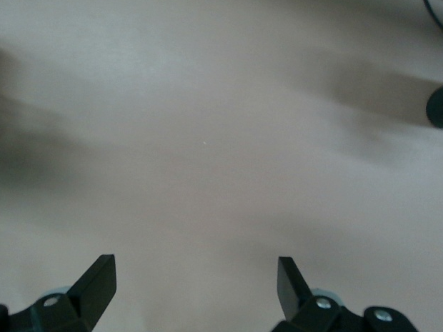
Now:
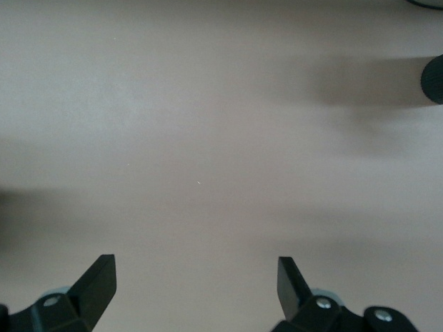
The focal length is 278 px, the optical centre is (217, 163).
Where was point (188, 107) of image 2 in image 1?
[213, 70]
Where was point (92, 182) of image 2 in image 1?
[105, 117]
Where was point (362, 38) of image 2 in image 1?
[388, 49]
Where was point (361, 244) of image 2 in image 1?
[333, 234]
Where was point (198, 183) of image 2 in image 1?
[204, 143]
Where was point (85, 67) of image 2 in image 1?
[125, 5]
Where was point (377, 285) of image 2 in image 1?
[336, 273]
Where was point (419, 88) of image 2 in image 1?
[423, 109]
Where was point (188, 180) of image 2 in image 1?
[196, 138]
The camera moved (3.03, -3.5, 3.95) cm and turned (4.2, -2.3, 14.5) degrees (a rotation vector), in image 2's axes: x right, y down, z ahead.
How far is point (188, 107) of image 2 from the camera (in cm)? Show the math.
In image 1: (213, 70)
Lens distortion: small
With the camera's turn undone = (213, 70) rotated by (-4.2, 2.3, -14.5) degrees = (204, 95)
Shift in x = 204 − 188 = 16 px
Pixels from centre = 204 − 217 = -13 px
Depth = (focal length × move right − pixels from centre × move ahead) / shift = (278 × 3.03 − (-13) × 3.95) / 16 = (842.34 − (-51.35)) / 16 = 893.69 / 16 = 55.9 cm
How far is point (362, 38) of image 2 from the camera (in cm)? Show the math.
In image 1: (388, 49)
Lens distortion: small
With the camera's turn undone = (388, 49) rotated by (-4.2, 2.3, -14.5) degrees = (366, 30)
Shift in y = 30 − 38 = -8 px, too small to triangulate
Depth ≈ 54.2 cm
